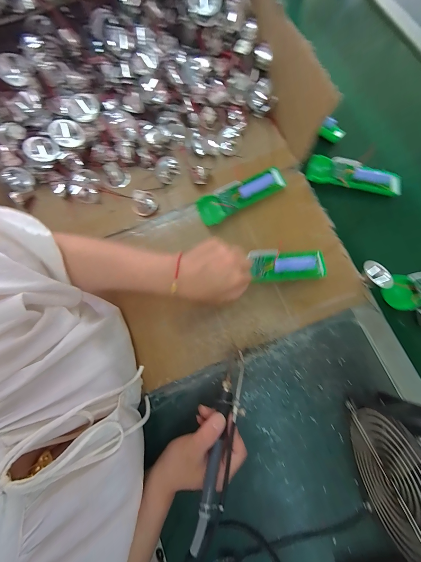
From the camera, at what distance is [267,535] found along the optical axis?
29.1 cm

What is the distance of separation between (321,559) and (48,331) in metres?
0.418

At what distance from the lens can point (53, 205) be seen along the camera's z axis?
377mm

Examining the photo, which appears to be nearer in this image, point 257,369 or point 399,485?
point 399,485

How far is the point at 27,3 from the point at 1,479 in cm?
50.8

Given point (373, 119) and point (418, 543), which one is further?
point (373, 119)

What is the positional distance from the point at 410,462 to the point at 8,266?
406 mm

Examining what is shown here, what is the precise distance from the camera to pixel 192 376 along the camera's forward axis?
34.8cm

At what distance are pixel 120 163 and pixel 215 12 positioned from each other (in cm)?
27.8

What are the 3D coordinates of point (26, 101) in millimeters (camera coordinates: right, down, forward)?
(-271, -264, 331)

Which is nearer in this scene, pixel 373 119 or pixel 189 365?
pixel 189 365

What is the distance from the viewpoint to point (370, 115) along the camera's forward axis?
0.628m

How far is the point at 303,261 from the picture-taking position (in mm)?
366

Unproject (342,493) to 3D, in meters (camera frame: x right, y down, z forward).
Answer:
(0.177, 0.284, 0.301)

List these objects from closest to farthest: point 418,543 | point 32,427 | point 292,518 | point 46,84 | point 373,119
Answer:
point 32,427 → point 418,543 → point 292,518 → point 46,84 → point 373,119

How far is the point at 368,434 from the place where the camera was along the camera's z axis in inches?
10.85

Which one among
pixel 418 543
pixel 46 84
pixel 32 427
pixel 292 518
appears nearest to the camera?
pixel 32 427

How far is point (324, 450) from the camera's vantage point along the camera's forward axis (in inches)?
12.32

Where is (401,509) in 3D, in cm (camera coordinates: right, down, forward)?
(19.3, 23.1, 22.8)

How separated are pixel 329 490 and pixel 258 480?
0.092m

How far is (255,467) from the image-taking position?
12.45 inches

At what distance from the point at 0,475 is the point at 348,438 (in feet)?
1.260

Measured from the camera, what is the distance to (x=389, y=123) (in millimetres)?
609
